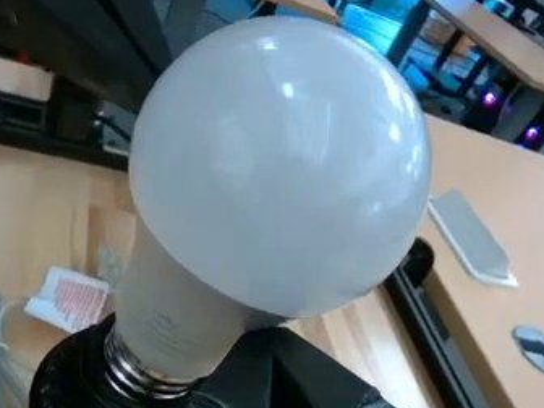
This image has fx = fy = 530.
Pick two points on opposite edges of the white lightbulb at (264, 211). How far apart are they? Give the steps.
Physical span ≈ 5.2 cm
Edge pixels: (184, 54), (316, 313)
Span in pixels = √((316 − 184)² + (313 − 54)²) = 291 px
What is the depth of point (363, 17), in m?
4.00
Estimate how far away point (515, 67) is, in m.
2.32
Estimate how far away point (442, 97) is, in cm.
348.8
